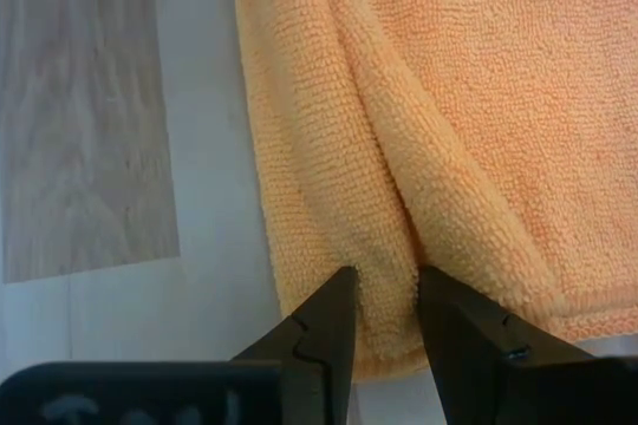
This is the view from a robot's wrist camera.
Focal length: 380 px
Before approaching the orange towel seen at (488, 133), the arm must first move 3 centimeters right and 4 centimeters up.
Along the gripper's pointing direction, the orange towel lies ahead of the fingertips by 3 centimeters.
